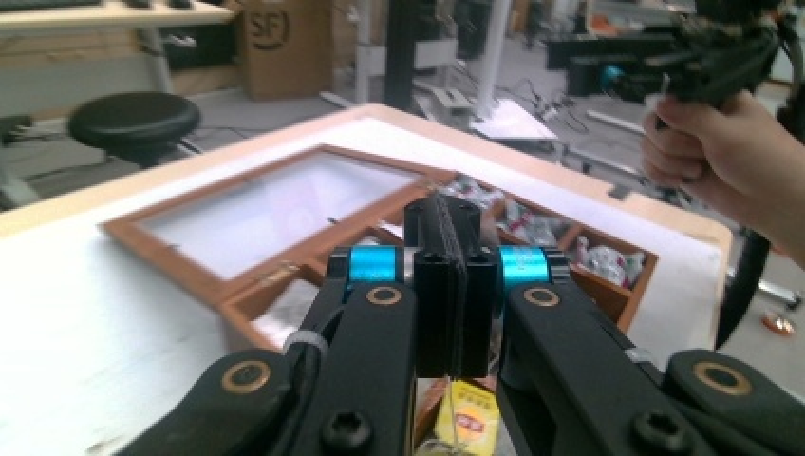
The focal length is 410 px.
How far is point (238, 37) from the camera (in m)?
2.340
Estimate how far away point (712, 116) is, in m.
0.260
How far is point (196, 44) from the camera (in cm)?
231.0
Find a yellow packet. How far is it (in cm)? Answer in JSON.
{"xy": [468, 409], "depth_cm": 19.9}
